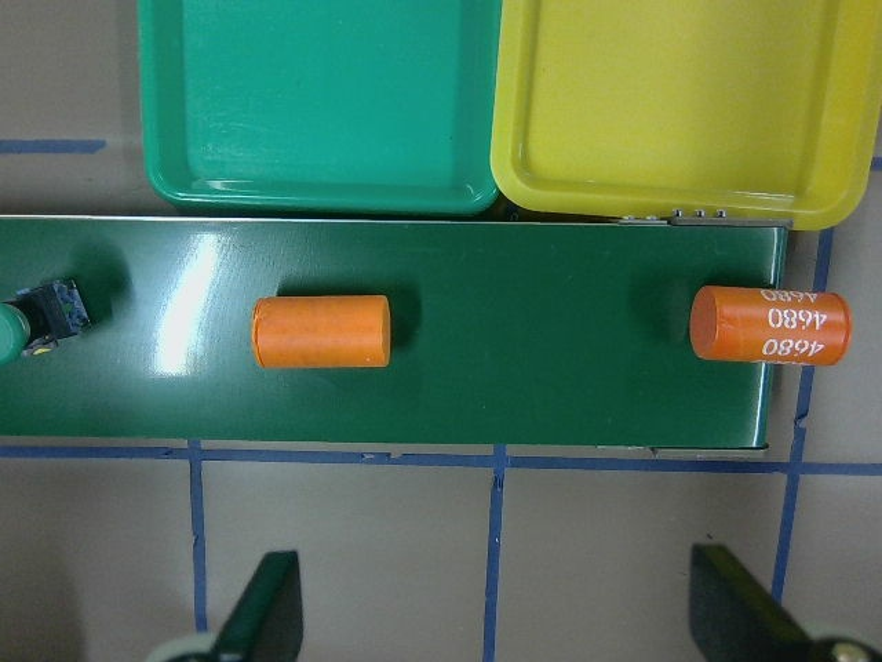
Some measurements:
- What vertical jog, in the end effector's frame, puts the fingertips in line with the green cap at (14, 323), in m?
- up: 0.038 m
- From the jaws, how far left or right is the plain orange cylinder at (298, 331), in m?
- left: 0.101 m
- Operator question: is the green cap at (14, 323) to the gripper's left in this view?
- yes
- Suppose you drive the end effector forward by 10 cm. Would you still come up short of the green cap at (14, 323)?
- yes
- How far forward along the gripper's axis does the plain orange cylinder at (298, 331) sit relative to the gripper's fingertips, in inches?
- ~9.1 in
